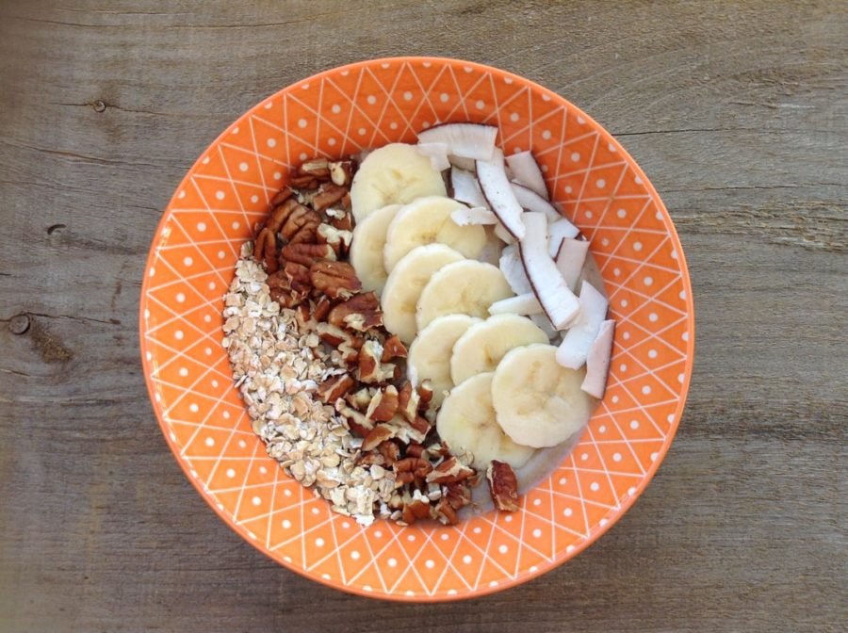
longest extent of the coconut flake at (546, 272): 1.4 in.
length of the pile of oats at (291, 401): 3.3 in.
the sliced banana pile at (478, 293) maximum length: 3.8 in.
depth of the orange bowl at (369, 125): 11.9 in.
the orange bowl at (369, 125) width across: 6.3 in.
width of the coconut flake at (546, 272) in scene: 0.4 in.
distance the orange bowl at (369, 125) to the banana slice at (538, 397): 3.7 in.
